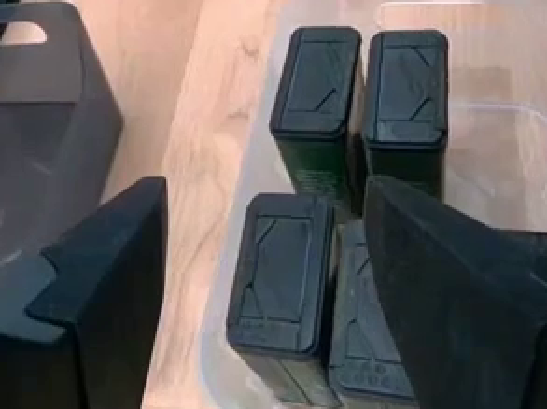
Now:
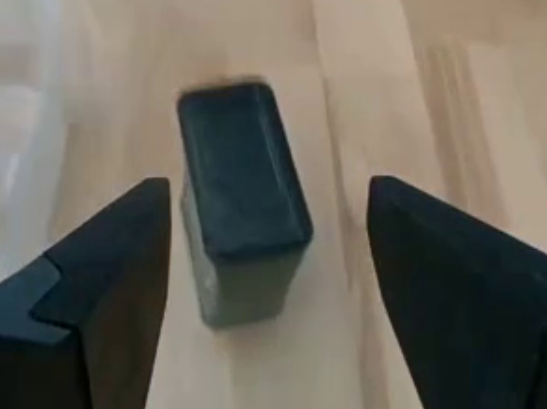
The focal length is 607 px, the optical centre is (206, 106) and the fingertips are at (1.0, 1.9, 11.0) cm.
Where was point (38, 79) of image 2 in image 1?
[517, 98]
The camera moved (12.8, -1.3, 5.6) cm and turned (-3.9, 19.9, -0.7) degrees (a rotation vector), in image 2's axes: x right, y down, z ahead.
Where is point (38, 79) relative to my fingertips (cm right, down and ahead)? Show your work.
Same point in image 1: (517, 98)
Lens distortion: small
Without the rotation = (517, 98) rotated by (3.9, -19.9, 0.7) degrees = (284, 61)
Disparity in x = 284 − 38 = 246 px
Pixels from centre = 284 − 206 = 78 px
Depth = (focal length × move right − pixels from centre × move ahead) ÷ disparity = (607 × 12.8 − 78 × 5.6) ÷ 246 = (7769.6 − 436.8) ÷ 246 = 7332.8 ÷ 246 = 29.8 cm
Right of the camera = (x − centre x) × depth ÷ focal length = (38 − 206) × 29.8 ÷ 607 = -8.2 cm
Down from the camera = (y − centre y) × depth ÷ focal length = (79 − 106) × 29.8 ÷ 607 = -1.3 cm
From the fingertips = (right, down, depth) − fingertips = (-8.2, -1.3, 29.8) − (1.0, 1.9, 11.0) = (-9.2, -3.2, 18.8) cm
Between the fingers? no
